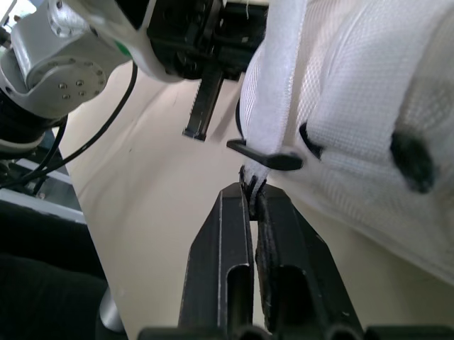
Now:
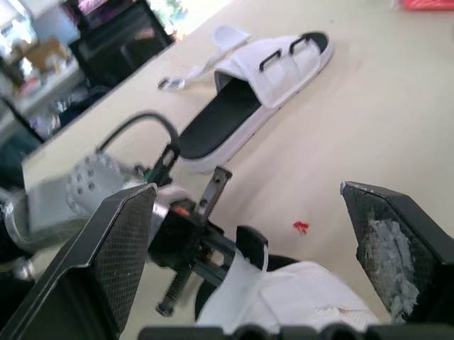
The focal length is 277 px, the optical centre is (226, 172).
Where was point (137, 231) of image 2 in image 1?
on the gripper
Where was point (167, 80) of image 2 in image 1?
out of view
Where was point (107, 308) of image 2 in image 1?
on the gripper
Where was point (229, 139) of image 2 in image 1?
out of view
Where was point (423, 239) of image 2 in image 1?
on the gripper
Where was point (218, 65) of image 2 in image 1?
out of view
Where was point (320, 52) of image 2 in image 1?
out of view
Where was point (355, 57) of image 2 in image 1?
out of view
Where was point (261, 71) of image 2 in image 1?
out of view
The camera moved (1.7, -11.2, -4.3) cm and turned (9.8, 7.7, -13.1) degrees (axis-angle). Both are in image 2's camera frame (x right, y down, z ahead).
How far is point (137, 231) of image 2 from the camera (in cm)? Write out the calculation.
Match in image 1: it moves with the camera, so can't triangulate
Estimated depth ~ 8.6 cm
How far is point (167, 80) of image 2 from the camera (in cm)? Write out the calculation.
Match in image 1: out of view, so can't triangulate
Estimated depth ~ 52.9 cm
